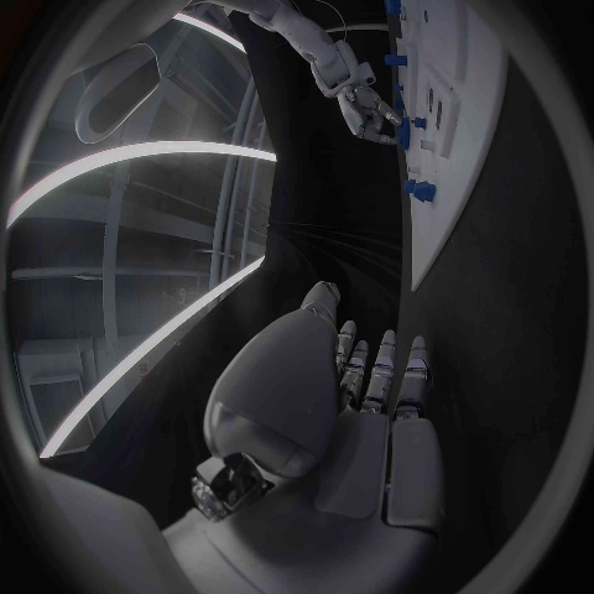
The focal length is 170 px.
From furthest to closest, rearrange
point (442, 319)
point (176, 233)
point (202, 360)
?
1. point (176, 233)
2. point (202, 360)
3. point (442, 319)

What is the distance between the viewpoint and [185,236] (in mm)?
1889

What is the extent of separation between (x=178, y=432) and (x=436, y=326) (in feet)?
2.812

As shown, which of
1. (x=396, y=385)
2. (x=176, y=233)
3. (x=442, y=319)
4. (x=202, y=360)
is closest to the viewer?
(x=442, y=319)

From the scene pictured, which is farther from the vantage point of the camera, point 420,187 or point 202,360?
point 202,360

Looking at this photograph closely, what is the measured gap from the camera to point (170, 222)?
1.648 meters

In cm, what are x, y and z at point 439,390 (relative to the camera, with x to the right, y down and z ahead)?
(9.5, 5.0, 8.6)

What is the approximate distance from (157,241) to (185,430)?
2005 millimetres

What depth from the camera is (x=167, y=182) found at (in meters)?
1.607

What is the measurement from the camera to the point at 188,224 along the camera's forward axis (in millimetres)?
1909

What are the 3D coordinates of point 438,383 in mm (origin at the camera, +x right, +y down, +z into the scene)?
(97, 48, 90)

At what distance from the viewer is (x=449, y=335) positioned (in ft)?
0.293

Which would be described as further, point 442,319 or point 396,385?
point 396,385

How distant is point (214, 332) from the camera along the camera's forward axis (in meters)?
0.985

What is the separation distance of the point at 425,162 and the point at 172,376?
3.531 feet

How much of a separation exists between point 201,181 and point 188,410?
2531 mm

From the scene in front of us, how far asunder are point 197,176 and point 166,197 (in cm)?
56.4

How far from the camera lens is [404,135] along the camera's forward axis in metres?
0.221

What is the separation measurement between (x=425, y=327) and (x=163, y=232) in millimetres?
2374

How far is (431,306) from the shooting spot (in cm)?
13.3

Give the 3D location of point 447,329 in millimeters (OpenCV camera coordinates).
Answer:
(106, 18, 94)

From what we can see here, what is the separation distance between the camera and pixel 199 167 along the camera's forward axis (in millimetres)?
1983
